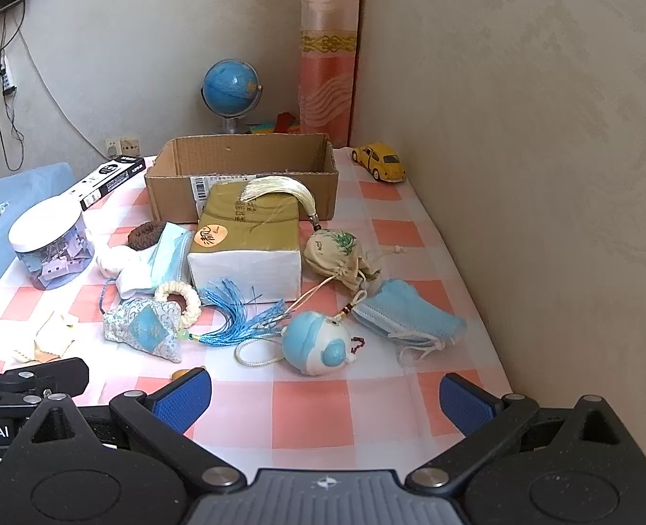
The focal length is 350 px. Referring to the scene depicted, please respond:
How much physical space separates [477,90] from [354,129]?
2.235ft

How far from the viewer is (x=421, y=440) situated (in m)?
0.22

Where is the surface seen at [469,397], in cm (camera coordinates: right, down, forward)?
(4.8, 4.3, 10.2)

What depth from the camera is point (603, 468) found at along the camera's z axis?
0.04 metres

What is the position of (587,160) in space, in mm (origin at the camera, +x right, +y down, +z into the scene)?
(178, -74, 185)

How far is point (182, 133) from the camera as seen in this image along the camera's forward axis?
1319 millimetres

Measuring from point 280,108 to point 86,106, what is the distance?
0.84 metres

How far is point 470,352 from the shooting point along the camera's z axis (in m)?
0.28

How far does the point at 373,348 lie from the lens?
0.926 ft

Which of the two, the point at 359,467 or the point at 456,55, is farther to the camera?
the point at 456,55

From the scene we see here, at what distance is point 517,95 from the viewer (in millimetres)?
257

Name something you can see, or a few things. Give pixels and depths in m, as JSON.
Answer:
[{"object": "drawstring pouch", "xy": [338, 253], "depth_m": 0.345}]

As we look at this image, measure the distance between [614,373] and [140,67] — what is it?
1560mm

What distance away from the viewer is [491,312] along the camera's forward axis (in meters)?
0.31

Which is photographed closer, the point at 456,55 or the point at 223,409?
the point at 223,409

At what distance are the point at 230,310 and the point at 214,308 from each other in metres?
0.02

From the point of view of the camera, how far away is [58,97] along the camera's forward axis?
1.09m

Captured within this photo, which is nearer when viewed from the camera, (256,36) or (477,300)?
(477,300)
